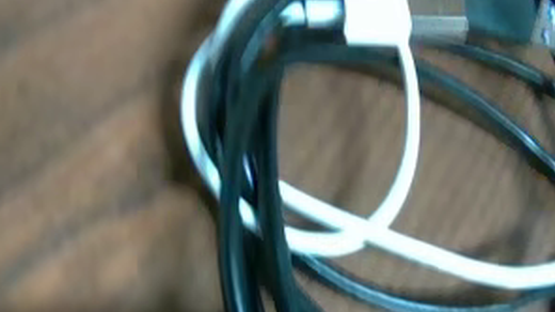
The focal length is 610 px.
<question>Camera-to-point at (345, 46) range? Give it in meters. Use a full sentence.</question>
<answer>Looking through the camera, the point at (345, 46) is about 0.139 m away.</answer>
<question>Camera-to-point at (47, 194) range? Give it in meters. Use a full sentence.</question>
<answer>Looking through the camera, the point at (47, 194) is about 0.120 m away.</answer>
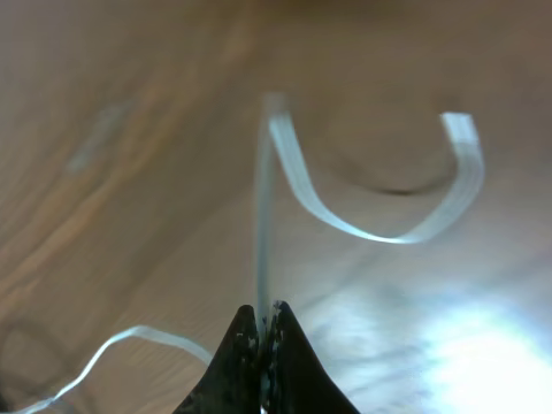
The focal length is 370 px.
<question>Camera-to-point at (147, 252) range? Give it in meters. Use a full sentence.</question>
<answer>Looking through the camera, the point at (147, 252) is about 0.301 m away.</answer>
<question>Camera-to-point at (13, 43) range? Give it in meters. Use a full sentence.</question>
<answer>Looking through the camera, the point at (13, 43) is about 0.296 m away.</answer>
